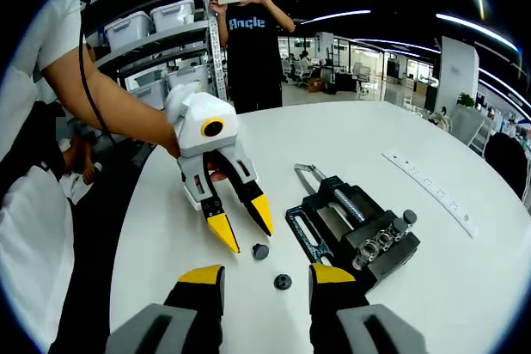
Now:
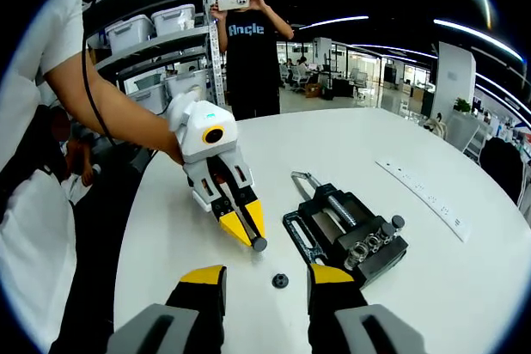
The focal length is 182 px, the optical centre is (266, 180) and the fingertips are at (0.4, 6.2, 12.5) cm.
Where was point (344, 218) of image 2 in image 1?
[351, 213]
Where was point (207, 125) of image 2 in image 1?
[206, 117]
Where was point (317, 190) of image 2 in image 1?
[322, 183]
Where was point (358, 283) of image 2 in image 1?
[368, 285]
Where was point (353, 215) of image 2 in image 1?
[361, 210]
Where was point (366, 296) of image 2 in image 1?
[369, 296]
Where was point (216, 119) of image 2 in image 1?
[215, 110]
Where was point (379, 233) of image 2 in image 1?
[390, 229]
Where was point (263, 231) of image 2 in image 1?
[271, 227]
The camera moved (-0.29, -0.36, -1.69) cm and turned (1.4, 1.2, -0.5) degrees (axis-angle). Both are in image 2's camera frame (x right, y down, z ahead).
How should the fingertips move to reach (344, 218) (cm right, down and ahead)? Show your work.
Match in image 1: (351, 213)
Lens distortion: small
Corrected for the turn = (351, 213) rotated by (-1.4, -1.2, 0.5) degrees = (346, 218)
Parallax in x = 346 - 344 = 2 px, too small to triangulate
Estimated depth ≈ 22.2 cm
Right of the camera ≈ 10.4 cm
Down from the camera ≈ 5.1 cm
Offset = (right, down, depth) - fingertips = (10.4, 5.1, 22.2) - (0.4, 6.2, 12.5) = (10.0, -1.1, 9.7) cm
Between the fingers? no
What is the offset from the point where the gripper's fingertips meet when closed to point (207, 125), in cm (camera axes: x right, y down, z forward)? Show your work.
Match in image 1: (206, 117)
Lens distortion: small
Corrected for the turn = (206, 117) rotated by (-1.4, -1.2, 0.5) degrees = (203, 121)
Parallax in x = 203 - 207 = -4 px, too small to triangulate
Estimated depth ≈ 18.5 cm
Right of the camera ≈ -6.4 cm
Down from the camera ≈ -5.9 cm
Offset = (right, down, depth) - fingertips = (-6.4, -5.9, 18.5) - (0.4, 6.2, 12.5) = (-6.8, -12.1, 6.0) cm
Between the fingers? no
